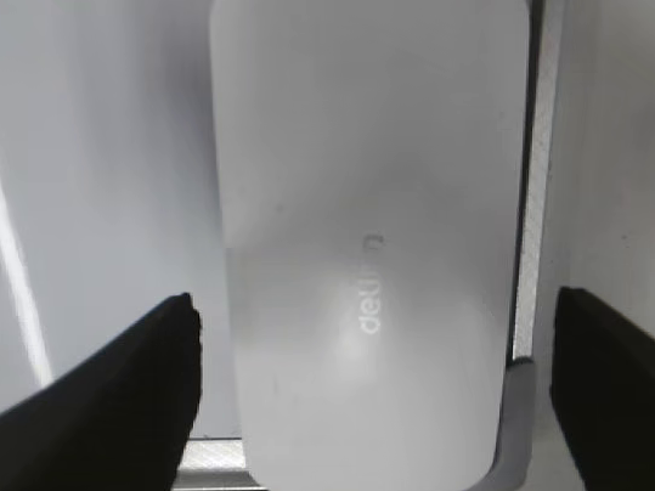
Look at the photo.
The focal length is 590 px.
Q1. What's the remaining forward stroke to the eraser? Reply in plain English.
A1. 1.6cm or so.

Q2. Hey, is the hand aimed at the eraser to within about 1.4cm? Answer yes or no.
A2. No

